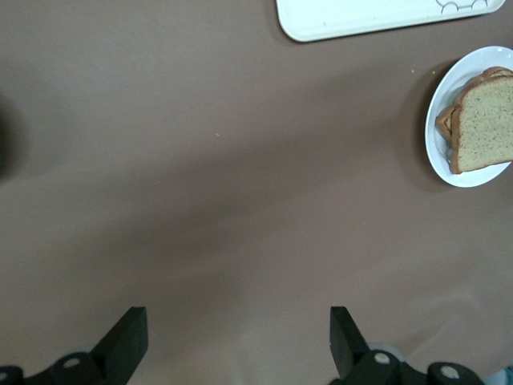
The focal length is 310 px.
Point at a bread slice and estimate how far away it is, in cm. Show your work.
Pixel: (482, 122)
Endpoints: (481, 82), (481, 168)
Apparent size = 168 − 82 = 86 px
Physical size ≈ 13.7 cm
Distance = focal length × physical size / apparent size = 310 × 13.7 / 86 = 49.4 cm
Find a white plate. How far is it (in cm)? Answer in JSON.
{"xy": [485, 58], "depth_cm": 47.6}
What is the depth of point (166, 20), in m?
0.370
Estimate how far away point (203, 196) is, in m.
0.441
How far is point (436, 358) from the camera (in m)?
0.680
